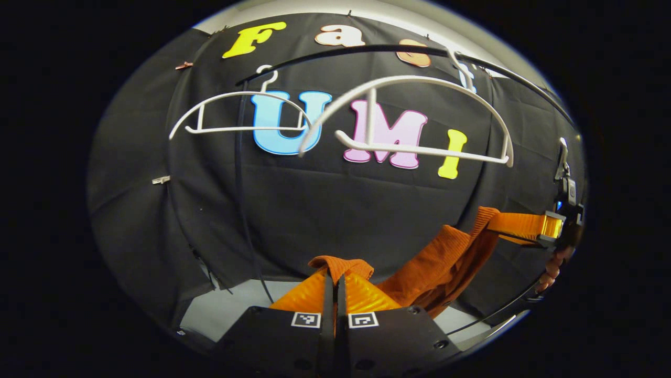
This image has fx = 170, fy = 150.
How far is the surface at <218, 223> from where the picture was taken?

Depth: 27.1 in.

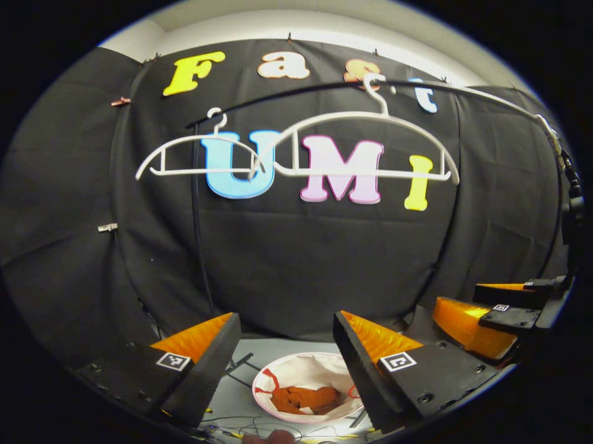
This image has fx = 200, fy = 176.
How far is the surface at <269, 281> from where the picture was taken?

Depth: 30.9 in.

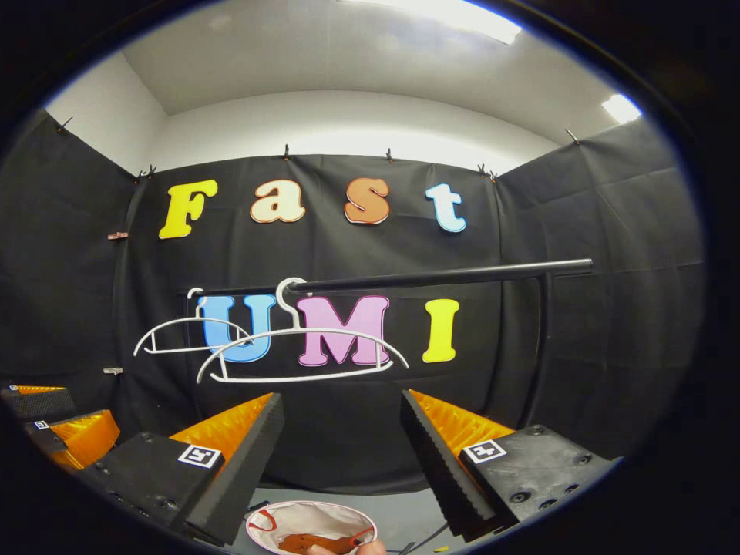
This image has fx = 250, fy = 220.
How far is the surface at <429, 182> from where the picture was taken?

Depth: 45.6 in.

